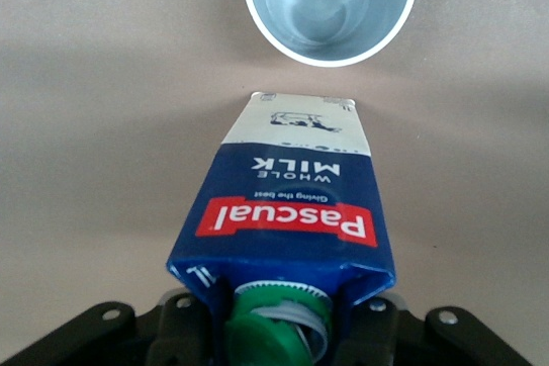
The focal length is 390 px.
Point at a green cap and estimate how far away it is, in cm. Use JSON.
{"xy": [276, 330], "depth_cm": 10.8}
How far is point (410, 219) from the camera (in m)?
0.317
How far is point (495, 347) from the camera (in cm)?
9.7
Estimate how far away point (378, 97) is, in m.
0.289
